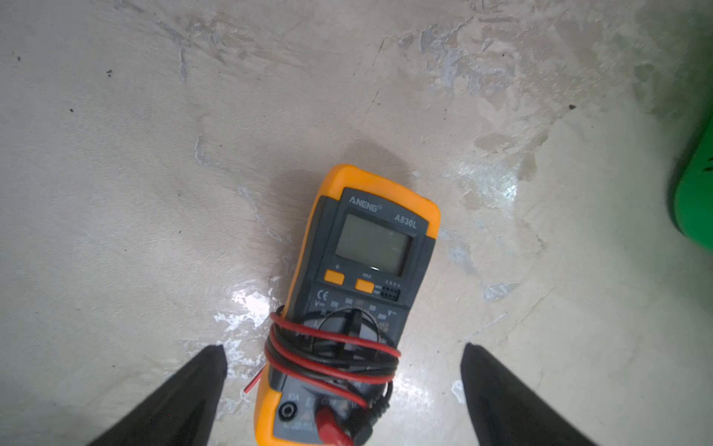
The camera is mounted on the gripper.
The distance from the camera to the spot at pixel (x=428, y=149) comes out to 16.6 centimeters.
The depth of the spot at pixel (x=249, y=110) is 15.4 centimeters.
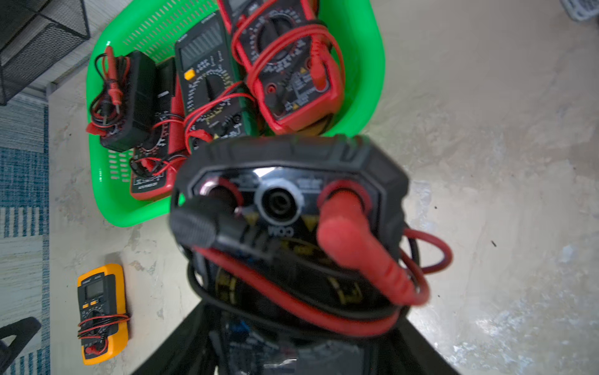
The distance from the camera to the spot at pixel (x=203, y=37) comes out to 25.7 centimeters.
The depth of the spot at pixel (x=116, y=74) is 25.7 centimeters.
